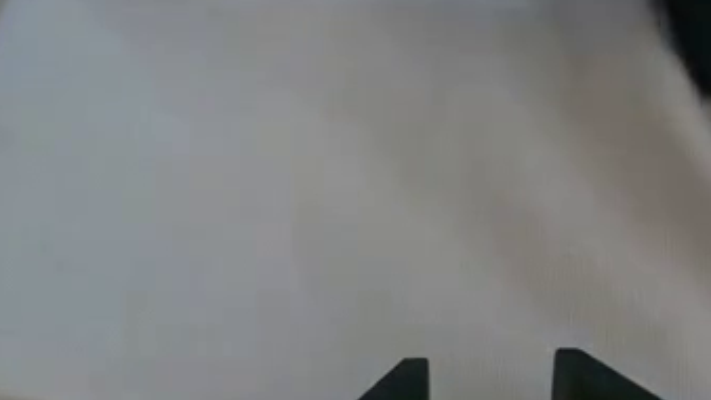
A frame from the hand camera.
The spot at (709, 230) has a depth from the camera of 149 millimeters.
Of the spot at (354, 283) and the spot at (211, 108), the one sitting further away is the spot at (211, 108).
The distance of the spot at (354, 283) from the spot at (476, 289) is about 28 millimeters.
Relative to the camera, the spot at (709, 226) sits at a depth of 150 millimeters.
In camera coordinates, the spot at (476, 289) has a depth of 153 millimeters.
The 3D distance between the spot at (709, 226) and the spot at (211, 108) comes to 128 millimeters.
